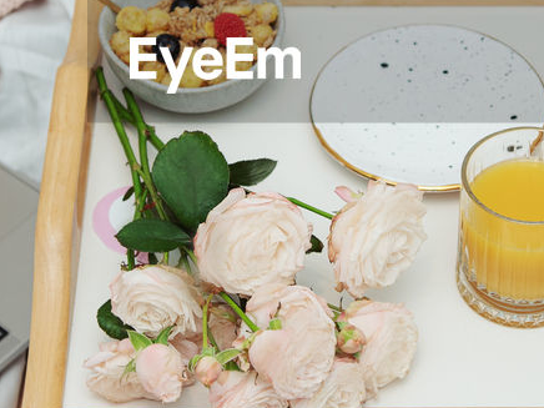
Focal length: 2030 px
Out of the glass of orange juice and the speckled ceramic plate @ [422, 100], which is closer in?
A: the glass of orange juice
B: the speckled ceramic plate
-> A
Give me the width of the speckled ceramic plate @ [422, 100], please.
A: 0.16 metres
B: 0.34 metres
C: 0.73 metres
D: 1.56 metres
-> A
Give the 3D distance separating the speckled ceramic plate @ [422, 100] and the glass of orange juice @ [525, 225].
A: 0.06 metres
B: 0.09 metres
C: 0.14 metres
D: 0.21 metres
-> D
